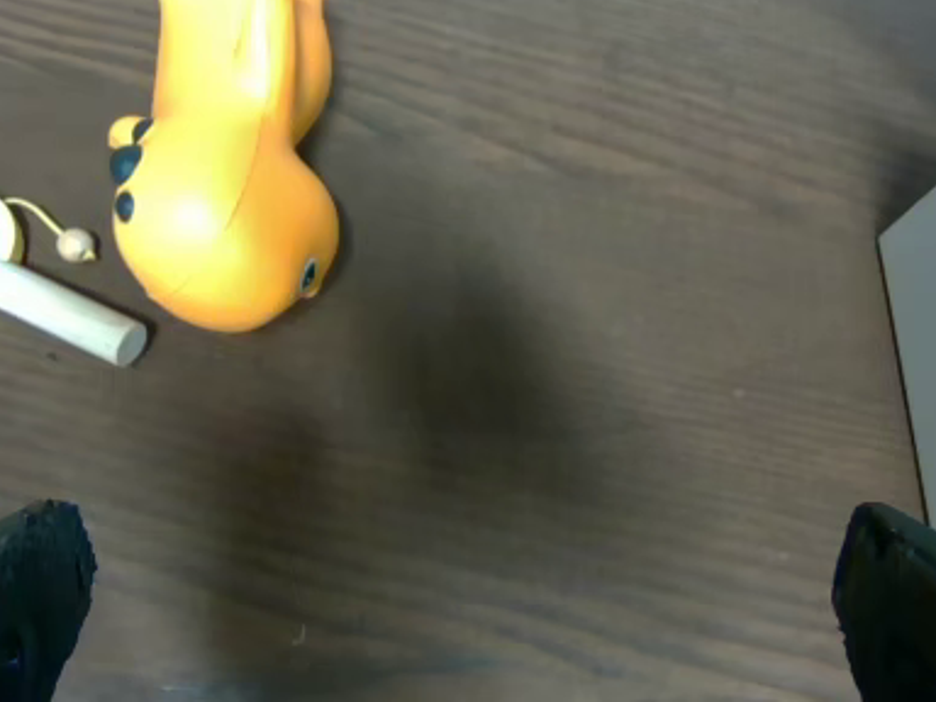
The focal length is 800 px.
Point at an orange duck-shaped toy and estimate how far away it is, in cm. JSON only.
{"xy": [227, 213], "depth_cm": 22.1}
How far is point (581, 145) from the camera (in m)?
0.33
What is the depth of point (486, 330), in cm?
28.3
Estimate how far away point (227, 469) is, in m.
0.25
